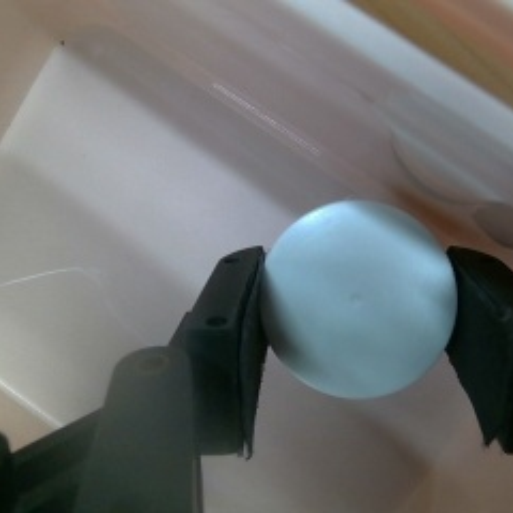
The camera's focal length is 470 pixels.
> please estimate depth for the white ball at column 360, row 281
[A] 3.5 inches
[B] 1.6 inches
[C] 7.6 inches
A
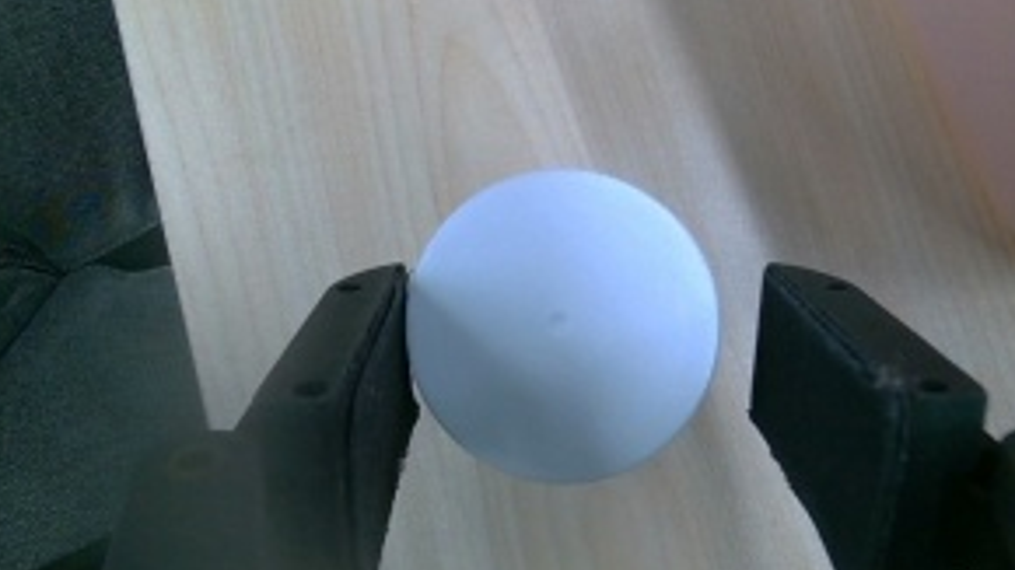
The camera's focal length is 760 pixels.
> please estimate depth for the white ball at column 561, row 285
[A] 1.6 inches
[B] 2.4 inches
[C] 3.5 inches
C
